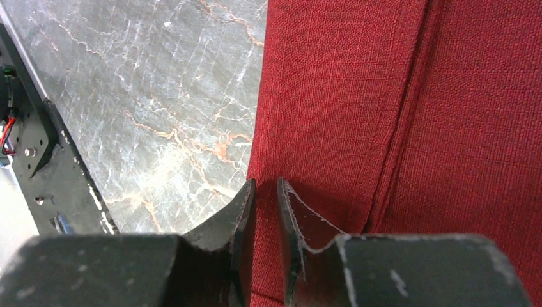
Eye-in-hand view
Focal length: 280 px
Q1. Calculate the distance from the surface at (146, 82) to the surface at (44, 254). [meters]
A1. About 0.208 meters

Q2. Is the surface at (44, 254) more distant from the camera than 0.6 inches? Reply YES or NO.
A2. YES

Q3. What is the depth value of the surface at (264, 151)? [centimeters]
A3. About 15.6 centimeters

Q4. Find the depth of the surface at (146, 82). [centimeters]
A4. About 21.7 centimeters

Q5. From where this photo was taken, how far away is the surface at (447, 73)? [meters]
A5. About 0.115 meters

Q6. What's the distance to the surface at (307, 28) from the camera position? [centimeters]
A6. About 14.1 centimeters

